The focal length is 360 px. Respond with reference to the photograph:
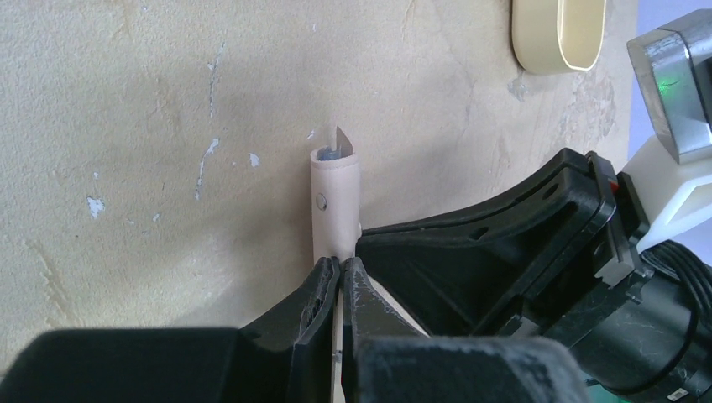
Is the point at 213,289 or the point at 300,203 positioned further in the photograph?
the point at 300,203

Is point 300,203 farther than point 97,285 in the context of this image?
Yes

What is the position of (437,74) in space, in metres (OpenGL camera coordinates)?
(0.056, 0.097, -0.266)

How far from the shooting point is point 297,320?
0.081m

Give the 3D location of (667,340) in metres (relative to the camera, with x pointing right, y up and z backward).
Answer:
(0.111, -0.049, -0.130)

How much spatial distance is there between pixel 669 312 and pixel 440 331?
0.299ft

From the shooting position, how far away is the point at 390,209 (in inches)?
9.96

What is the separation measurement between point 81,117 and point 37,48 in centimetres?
2.6

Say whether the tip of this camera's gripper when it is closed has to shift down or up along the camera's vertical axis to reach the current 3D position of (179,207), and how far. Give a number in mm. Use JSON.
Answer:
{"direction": "up", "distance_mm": 24}

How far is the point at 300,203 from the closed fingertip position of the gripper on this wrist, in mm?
69

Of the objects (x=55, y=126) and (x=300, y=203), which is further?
(x=300, y=203)

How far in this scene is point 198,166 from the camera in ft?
0.555

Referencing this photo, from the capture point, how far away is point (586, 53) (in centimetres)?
34.5

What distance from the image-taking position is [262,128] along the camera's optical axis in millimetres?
186

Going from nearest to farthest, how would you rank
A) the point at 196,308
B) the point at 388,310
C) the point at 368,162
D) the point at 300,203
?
the point at 388,310 < the point at 196,308 < the point at 300,203 < the point at 368,162

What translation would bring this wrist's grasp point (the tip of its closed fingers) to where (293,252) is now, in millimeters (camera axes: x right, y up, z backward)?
(-31, -2, -60)

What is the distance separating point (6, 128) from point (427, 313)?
0.615 ft

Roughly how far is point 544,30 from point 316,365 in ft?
1.070

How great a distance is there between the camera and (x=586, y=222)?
123 millimetres

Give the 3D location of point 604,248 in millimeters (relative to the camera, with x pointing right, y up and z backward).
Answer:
(80, -14, -117)

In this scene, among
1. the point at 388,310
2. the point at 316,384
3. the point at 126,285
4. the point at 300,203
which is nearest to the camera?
the point at 316,384

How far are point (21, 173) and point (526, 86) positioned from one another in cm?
37.4

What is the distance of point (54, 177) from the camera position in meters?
0.136

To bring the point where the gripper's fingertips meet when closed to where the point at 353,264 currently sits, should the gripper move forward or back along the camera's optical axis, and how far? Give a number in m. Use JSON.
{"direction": "back", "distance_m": 0.018}

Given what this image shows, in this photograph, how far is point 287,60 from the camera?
7.48 inches

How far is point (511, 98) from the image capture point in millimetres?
335
